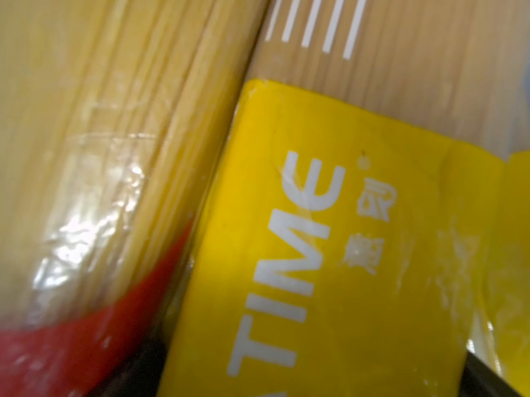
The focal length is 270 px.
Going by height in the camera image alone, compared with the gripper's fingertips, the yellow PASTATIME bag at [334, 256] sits higher.
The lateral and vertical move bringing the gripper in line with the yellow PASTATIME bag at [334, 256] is 1.0 cm right and 4.5 cm up.
